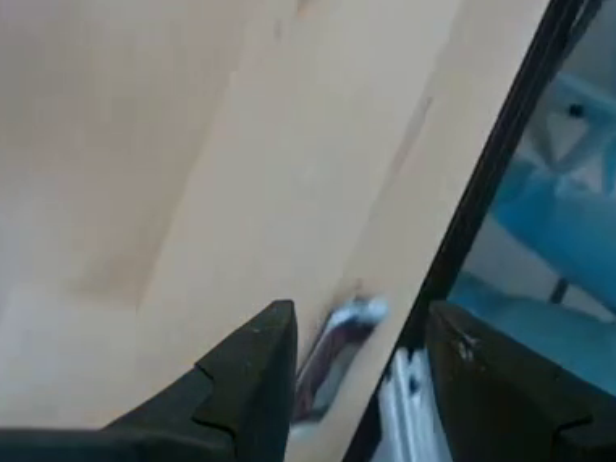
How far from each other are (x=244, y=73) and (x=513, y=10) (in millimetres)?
142

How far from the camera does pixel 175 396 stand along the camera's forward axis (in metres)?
0.066

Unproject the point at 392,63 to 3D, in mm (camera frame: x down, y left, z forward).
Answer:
(-73, -37, 229)

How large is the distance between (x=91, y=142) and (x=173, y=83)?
0.117ft

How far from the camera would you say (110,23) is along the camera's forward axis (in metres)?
0.173

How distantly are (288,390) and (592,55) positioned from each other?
1.767 meters

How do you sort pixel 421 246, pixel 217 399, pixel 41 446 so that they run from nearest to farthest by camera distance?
pixel 41 446 < pixel 217 399 < pixel 421 246

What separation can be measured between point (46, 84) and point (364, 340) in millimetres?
186

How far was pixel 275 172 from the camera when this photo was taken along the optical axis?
0.219 meters

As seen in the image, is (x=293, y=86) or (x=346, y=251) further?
(x=346, y=251)

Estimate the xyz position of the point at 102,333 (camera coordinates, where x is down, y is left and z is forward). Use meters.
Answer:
(0.040, 0.080, 0.206)

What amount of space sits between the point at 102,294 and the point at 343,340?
12.0 centimetres

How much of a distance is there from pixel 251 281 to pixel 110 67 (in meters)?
0.103

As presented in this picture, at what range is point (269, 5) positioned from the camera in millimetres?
195

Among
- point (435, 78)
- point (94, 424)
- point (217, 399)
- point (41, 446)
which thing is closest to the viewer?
point (41, 446)

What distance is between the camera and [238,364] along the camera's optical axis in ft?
0.247

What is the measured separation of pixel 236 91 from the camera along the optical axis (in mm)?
200

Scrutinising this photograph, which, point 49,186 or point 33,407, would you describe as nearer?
point 49,186

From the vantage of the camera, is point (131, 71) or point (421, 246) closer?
point (131, 71)

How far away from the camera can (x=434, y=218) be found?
0.888ft

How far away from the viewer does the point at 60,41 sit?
0.551 ft

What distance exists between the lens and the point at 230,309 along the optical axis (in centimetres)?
23.0

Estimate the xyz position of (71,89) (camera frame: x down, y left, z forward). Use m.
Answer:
(-0.047, 0.078, 0.174)
